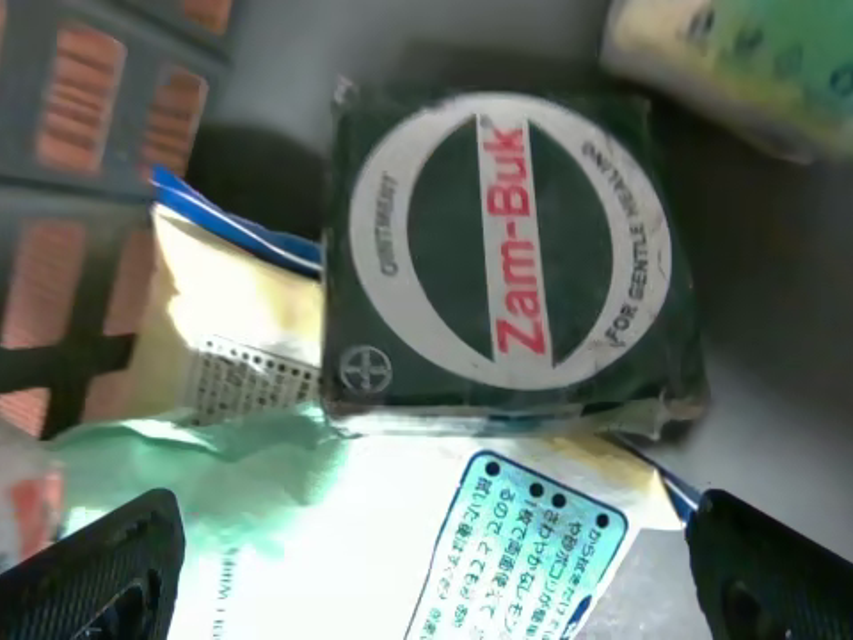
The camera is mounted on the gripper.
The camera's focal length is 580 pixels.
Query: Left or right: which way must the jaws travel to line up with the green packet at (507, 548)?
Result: Right.
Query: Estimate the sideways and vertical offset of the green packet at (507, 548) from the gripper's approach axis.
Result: Right 0.7 inches and down 0.9 inches.
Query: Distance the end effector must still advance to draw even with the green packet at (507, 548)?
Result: 0.6 inches.
